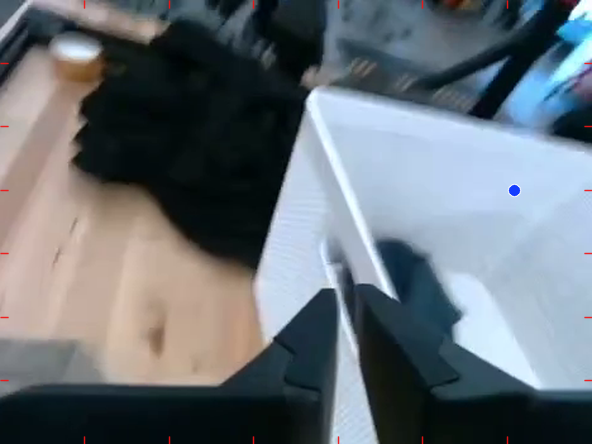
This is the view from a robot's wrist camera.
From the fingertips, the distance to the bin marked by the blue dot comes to 42.3 cm.
